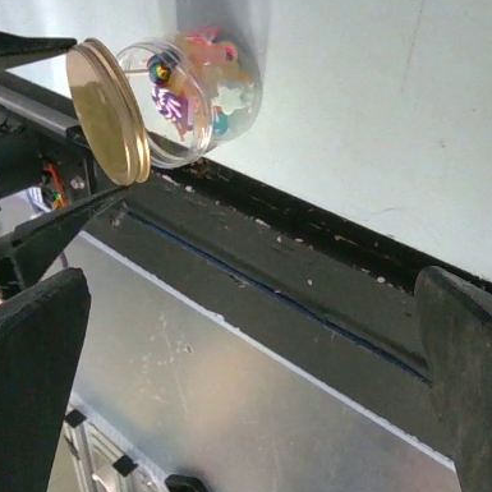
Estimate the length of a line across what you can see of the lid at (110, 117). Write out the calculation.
Real size: about 7.9 cm
Edge pixels: (79, 44), (138, 182)
Size in pixels = sqrt((138 - 79)^2 + (182 - 44)^2) = 150 px
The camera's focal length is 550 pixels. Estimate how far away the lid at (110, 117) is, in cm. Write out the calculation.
Depth = focal length * real size / size in pixels = 550 * 7.9 / 150 = 29.0 cm
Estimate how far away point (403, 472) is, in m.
0.421
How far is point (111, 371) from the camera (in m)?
0.715
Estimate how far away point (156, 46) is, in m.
0.350
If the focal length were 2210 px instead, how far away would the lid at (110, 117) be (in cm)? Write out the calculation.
Depth = focal length * real size / size in pixels = 2210 * 7.9 / 150 = 116.4 cm
